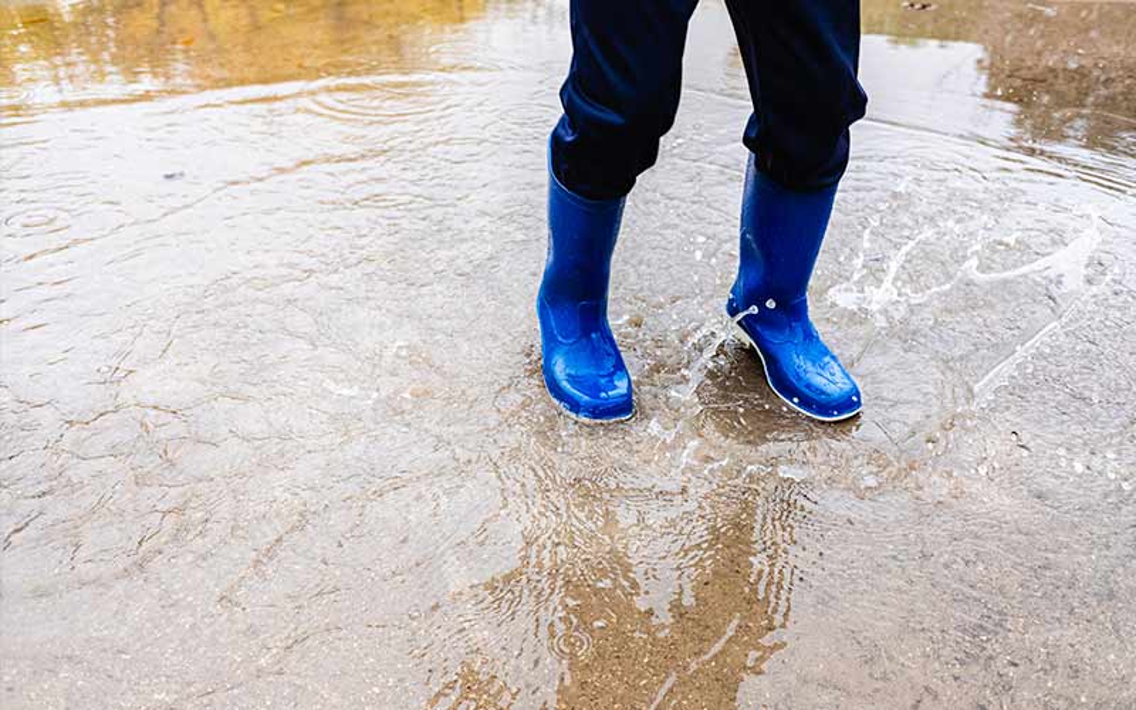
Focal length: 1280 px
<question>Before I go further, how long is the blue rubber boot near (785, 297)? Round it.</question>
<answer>24 cm.</answer>
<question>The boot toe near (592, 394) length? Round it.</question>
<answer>8 cm.</answer>
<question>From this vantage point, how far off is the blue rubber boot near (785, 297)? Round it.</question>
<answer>115 cm.</answer>
